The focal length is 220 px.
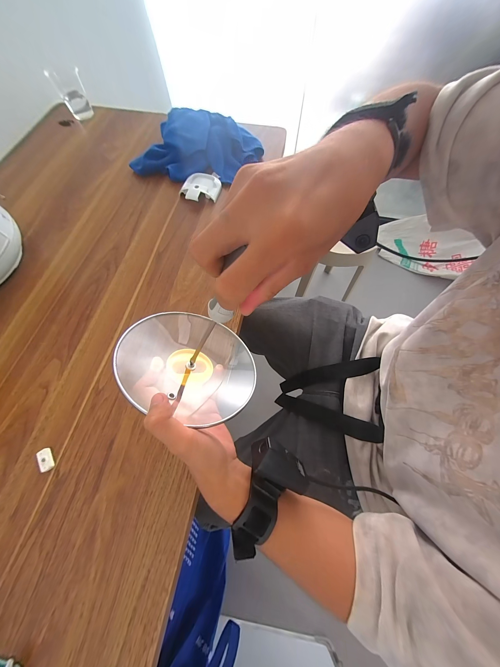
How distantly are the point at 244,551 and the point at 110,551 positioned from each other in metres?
0.153

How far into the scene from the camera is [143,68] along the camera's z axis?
967mm

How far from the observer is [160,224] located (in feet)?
1.331

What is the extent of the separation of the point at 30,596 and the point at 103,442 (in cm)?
14.8

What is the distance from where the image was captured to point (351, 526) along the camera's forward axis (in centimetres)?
24.8

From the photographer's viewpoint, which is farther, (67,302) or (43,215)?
(43,215)

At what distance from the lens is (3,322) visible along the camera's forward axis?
1.116 feet

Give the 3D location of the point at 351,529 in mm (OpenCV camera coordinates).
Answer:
(115, 222, 246)

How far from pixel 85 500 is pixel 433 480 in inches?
15.36

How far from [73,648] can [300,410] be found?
1.331 feet

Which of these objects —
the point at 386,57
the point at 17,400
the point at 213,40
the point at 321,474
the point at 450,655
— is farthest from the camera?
the point at 386,57

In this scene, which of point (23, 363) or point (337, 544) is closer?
point (337, 544)

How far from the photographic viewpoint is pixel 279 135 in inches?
20.57

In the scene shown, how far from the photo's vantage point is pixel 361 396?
0.393 meters

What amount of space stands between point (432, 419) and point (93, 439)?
1.361 ft

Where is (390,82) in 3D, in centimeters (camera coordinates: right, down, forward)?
(60.5, -108.1, 93.6)

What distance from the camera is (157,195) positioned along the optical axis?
1.432 ft

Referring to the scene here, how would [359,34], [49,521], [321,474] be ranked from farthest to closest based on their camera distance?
[359,34]
[321,474]
[49,521]

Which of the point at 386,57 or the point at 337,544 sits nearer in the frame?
the point at 337,544

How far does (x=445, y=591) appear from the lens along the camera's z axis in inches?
6.85

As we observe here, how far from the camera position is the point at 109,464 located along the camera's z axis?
26.7cm

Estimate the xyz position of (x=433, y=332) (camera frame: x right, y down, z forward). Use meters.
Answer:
(0.203, -0.001, 0.241)

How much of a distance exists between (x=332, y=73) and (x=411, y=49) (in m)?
0.296
